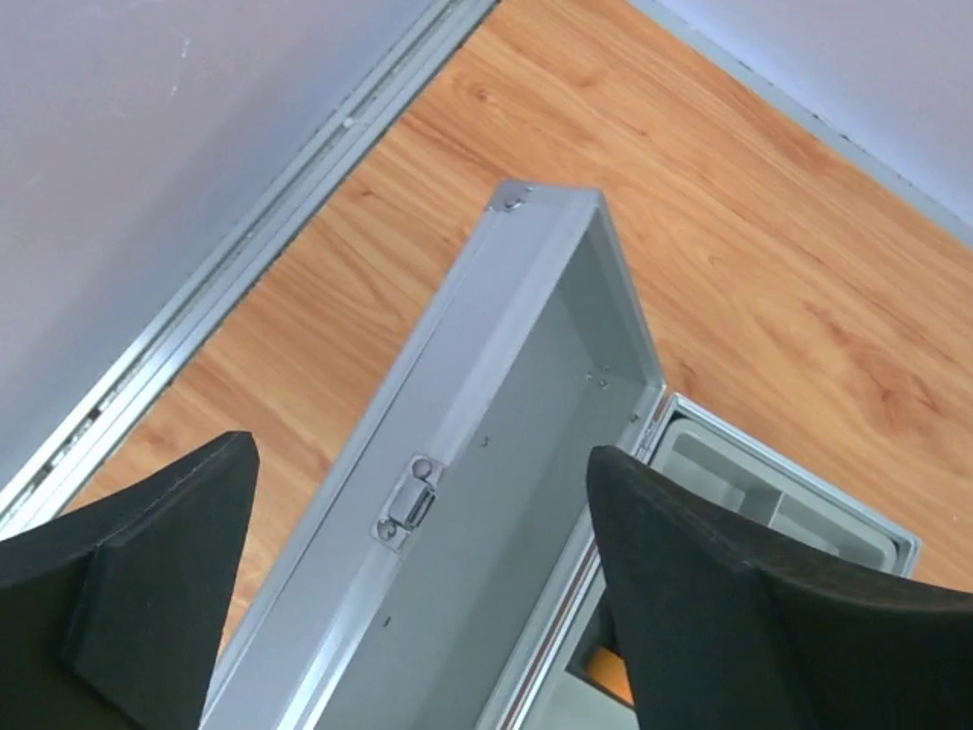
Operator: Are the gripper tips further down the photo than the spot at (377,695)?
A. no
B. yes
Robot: A. no
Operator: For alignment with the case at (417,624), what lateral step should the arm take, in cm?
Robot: 0.2 cm left
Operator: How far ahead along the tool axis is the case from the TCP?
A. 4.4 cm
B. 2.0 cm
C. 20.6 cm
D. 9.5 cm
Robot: B. 2.0 cm
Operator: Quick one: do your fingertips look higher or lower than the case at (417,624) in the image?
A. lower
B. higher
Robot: B. higher
